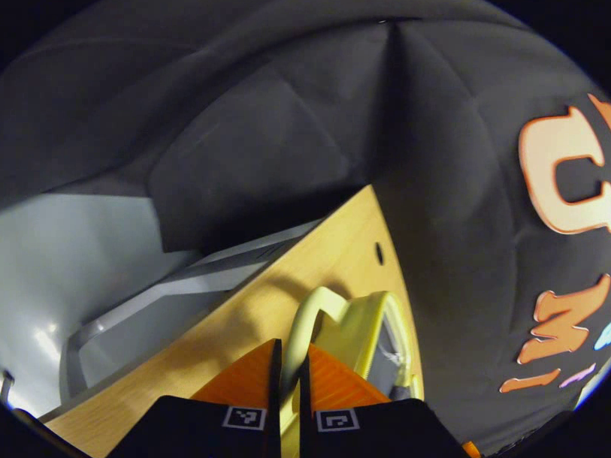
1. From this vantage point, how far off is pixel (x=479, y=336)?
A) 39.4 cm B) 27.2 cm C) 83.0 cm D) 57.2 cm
D)
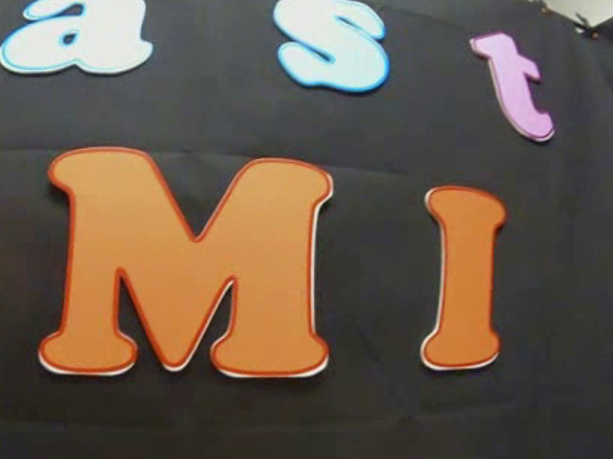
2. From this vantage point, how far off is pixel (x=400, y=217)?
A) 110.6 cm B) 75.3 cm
B)
